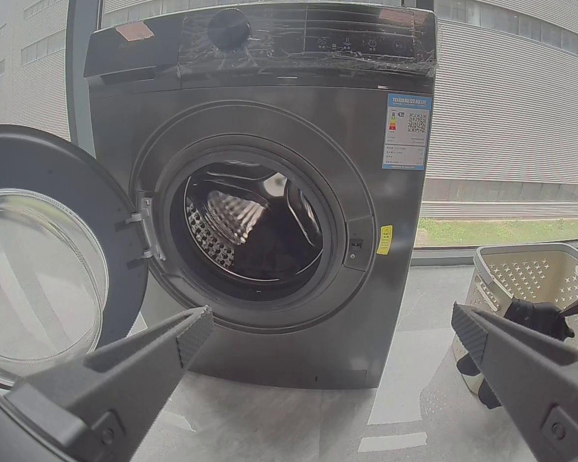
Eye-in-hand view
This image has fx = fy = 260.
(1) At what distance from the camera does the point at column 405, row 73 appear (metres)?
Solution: 0.280 m
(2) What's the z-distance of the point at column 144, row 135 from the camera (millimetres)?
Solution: 392 mm
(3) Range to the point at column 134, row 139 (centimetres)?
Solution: 39.8 cm
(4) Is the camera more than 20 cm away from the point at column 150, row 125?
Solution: yes
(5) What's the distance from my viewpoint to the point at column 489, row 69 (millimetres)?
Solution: 676 mm
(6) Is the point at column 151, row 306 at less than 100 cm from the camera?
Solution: yes
